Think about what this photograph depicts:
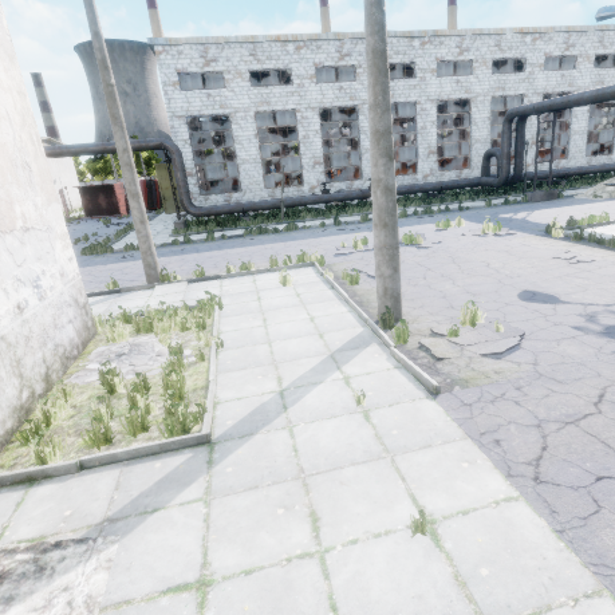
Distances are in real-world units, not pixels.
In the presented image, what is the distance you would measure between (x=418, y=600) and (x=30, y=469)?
179 inches

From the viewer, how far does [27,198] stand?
787cm

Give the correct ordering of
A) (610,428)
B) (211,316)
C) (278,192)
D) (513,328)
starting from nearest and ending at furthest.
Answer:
(610,428), (513,328), (211,316), (278,192)

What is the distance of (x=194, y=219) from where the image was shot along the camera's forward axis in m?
31.2

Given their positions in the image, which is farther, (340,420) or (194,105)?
(194,105)

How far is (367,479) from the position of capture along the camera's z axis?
449 cm

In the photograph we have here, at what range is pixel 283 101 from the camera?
29.8 metres

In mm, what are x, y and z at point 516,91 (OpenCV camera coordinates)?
(16232, -16696, 32188)

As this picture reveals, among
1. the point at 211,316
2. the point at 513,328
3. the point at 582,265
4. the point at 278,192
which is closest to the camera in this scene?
the point at 513,328

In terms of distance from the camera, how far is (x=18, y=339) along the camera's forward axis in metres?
6.79

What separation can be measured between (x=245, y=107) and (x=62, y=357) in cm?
2583

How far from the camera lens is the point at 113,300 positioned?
41.9ft

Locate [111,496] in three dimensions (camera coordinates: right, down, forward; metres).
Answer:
(-2.09, 2.04, 4.79)

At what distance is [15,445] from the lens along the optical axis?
6.03m

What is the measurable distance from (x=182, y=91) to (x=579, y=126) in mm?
30857

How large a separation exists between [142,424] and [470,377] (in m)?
4.66

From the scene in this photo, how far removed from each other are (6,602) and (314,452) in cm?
294

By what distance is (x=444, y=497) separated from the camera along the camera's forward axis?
161 inches

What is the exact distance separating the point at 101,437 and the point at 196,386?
1629mm

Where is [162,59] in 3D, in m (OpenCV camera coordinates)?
(-9.02, -15.67, 28.03)

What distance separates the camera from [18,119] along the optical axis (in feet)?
26.4

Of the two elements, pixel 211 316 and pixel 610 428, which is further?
pixel 211 316

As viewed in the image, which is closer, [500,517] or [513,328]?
[500,517]
